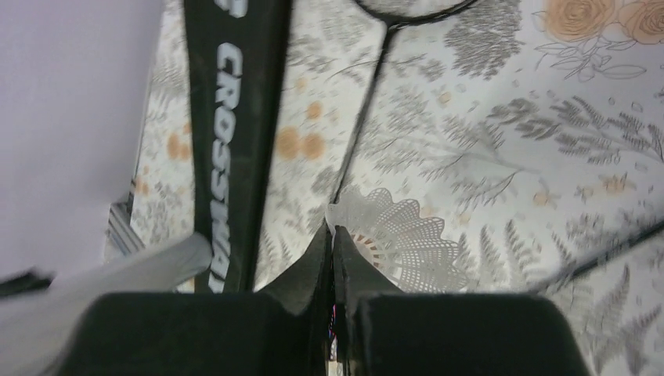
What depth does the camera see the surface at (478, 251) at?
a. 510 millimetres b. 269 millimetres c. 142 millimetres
b
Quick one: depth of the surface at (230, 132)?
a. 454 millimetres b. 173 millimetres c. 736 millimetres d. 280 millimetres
a
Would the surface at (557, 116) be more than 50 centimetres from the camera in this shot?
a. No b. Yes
a
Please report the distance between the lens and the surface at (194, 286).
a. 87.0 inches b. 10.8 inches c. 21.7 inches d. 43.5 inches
c
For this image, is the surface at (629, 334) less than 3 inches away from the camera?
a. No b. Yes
a
